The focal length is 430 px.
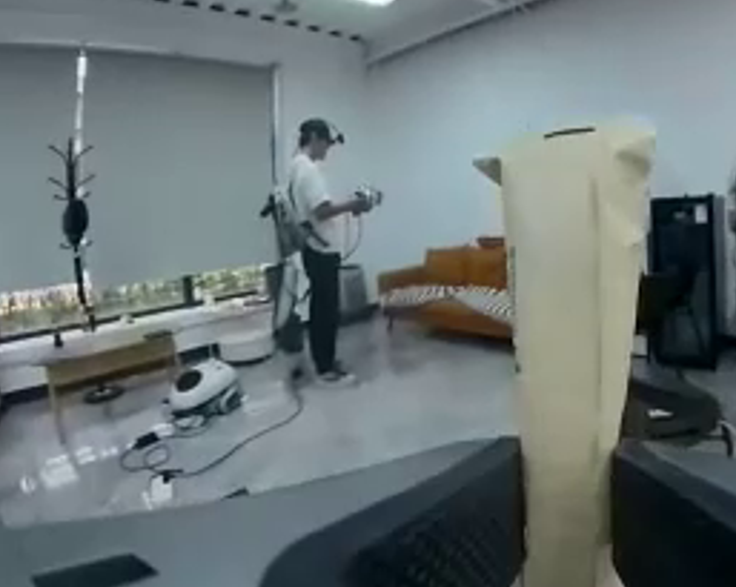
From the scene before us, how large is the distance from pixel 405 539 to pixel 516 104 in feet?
11.460

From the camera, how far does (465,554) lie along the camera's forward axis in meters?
0.091

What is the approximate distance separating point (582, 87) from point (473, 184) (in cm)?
125.5

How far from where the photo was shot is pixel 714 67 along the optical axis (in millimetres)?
1794

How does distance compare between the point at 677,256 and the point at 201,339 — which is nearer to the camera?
the point at 677,256

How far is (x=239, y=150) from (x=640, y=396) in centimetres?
394.0

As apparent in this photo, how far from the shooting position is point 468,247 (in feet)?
11.857

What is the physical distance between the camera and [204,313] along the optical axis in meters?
3.781

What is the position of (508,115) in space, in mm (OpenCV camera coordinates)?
(1015, -1400, 3134)

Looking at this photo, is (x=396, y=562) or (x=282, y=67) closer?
(x=396, y=562)

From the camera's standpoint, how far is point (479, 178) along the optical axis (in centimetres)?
348.6

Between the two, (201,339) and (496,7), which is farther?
(201,339)

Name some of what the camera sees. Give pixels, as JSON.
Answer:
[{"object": "wrapped toothbrush", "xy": [568, 350]}]

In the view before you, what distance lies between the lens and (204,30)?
11.735 feet

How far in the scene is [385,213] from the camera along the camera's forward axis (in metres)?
4.537

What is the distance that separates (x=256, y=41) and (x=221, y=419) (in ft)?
10.202

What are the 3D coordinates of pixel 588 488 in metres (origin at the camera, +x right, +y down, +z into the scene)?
(0.047, 0.048, 0.091)

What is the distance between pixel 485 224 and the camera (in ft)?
11.571
